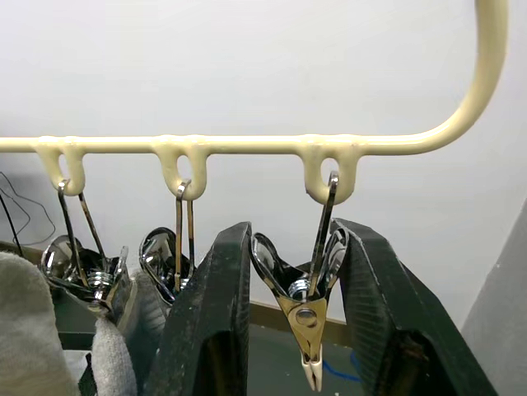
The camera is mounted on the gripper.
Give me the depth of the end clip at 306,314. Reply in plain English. 9.9cm from the camera.
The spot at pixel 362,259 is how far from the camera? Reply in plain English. I'd estimate 7.8cm.
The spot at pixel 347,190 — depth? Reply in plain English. The spot at pixel 347,190 sits about 11.0cm away.
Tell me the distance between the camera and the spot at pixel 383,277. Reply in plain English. Looks like 7.0cm.
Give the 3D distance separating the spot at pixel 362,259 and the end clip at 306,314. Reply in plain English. About 3.2cm.
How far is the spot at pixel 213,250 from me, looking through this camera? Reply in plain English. That's 8.0cm.
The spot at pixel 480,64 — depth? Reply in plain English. Its depth is about 8.7cm.
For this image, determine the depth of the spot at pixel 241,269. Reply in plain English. The camera is 7.5cm from the spot at pixel 241,269.
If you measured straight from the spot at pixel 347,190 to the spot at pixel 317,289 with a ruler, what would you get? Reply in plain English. Around 3.5cm.
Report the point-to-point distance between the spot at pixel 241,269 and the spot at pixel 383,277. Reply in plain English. That's roughly 3.2cm.
